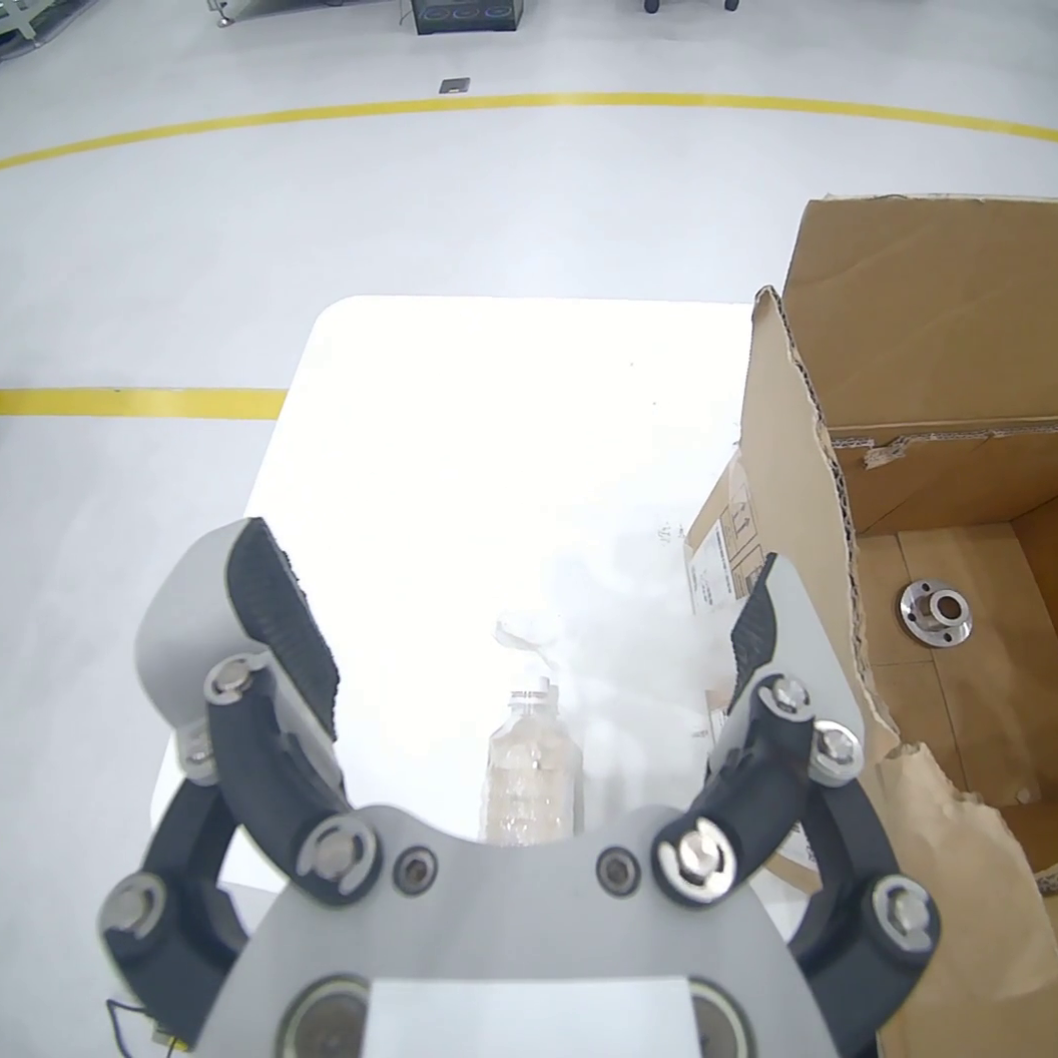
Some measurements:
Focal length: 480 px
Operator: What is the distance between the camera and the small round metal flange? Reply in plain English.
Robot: That's 36.3 cm.
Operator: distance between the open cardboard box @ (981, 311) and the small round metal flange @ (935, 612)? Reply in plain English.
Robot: 24.7 cm
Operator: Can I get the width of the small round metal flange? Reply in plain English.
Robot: Looks like 5.5 cm.
